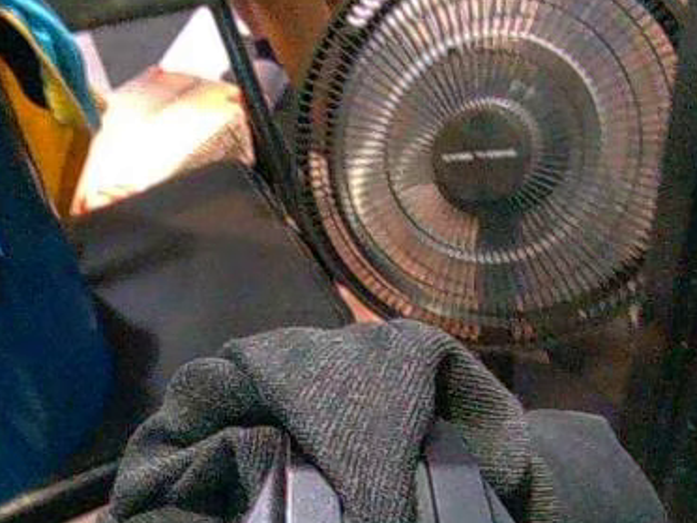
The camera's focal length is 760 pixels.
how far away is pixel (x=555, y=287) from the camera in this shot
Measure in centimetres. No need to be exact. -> 63
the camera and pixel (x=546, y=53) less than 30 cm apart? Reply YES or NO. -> NO
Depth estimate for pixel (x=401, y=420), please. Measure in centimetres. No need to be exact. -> 9
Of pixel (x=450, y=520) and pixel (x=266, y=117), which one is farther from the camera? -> pixel (x=266, y=117)
